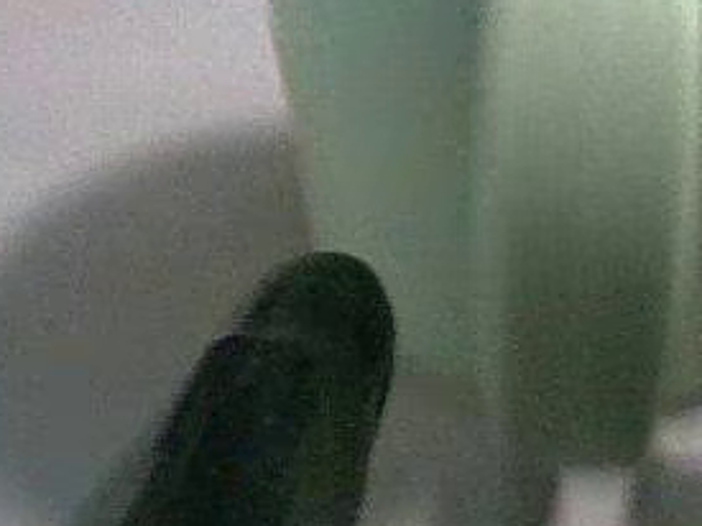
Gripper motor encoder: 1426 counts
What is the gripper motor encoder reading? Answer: The gripper motor encoder reads 1426 counts.
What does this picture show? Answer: A dark, rounded fingertip-like shape, probably part of the gripper, is in front of a pale green object, with a pale surface and a grey shadow on the left.
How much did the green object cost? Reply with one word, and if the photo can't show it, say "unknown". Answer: Unknown
What's the straight distance from the point at x=616, y=24 over to the spot at pixel x=297, y=82? (Unit: mm) No need to be exact. Answer: 59
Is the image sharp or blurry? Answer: The image is blurry and grainy.
